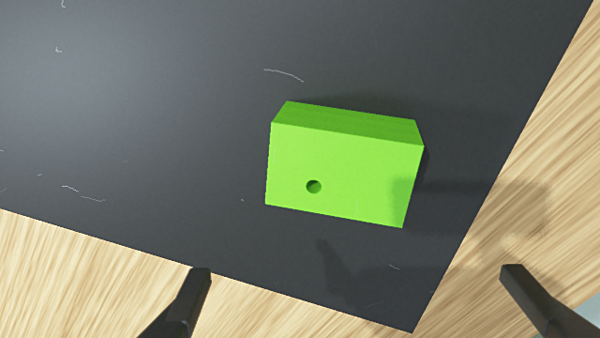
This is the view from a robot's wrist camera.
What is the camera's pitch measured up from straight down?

27°

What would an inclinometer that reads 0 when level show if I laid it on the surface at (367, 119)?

90°

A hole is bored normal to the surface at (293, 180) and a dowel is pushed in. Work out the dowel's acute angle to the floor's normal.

0°

